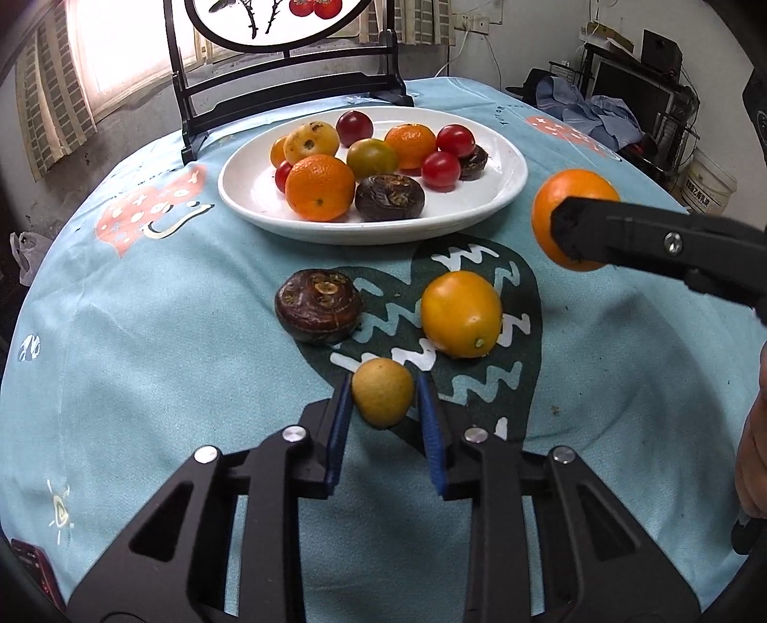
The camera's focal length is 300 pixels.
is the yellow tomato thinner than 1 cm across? no
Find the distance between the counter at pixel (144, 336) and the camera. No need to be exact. 14 cm
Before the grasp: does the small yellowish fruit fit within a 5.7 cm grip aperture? yes
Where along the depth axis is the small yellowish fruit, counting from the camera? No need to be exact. 11 cm
